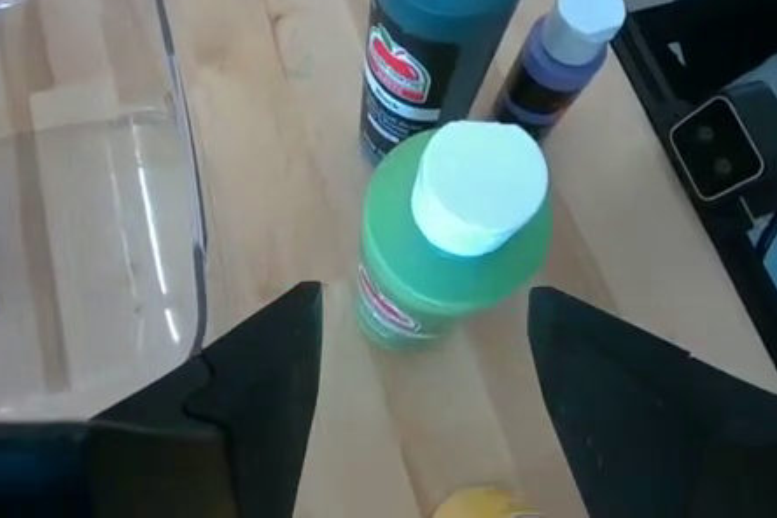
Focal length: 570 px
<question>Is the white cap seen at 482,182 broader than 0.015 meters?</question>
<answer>yes</answer>
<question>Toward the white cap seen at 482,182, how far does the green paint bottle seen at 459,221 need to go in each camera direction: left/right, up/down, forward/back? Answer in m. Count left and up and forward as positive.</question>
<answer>[-0.005, 0.008, 0.002]</answer>
